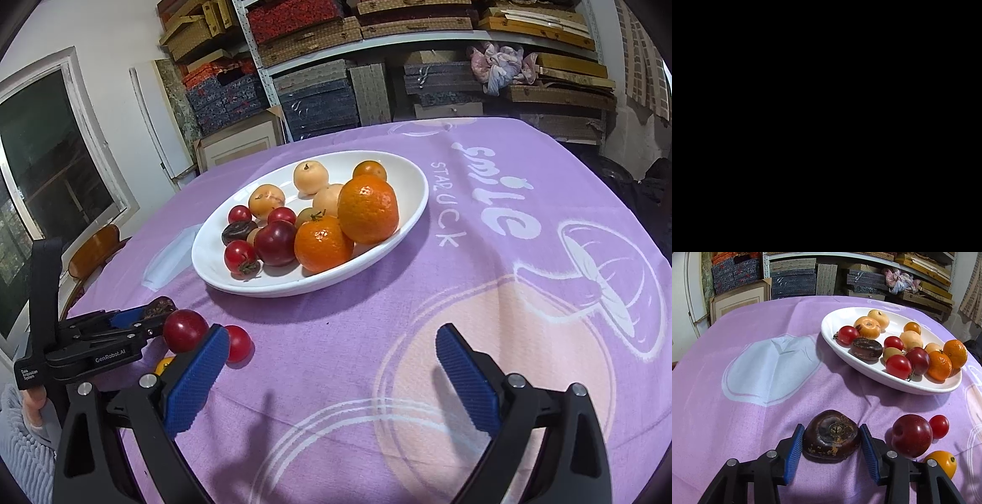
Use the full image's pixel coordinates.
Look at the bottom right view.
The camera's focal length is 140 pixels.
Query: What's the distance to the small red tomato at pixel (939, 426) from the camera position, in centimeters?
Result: Depth: 10.7 cm.
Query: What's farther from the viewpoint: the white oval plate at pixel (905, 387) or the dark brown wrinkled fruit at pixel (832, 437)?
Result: The white oval plate sits farther back.
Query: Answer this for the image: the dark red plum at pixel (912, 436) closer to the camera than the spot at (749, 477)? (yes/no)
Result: no
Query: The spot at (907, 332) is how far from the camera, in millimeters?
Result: Maybe 218 mm.
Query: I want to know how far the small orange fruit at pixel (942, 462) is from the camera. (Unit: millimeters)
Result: 67 mm from the camera.
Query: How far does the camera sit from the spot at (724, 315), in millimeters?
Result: The spot at (724, 315) sits about 433 mm away.
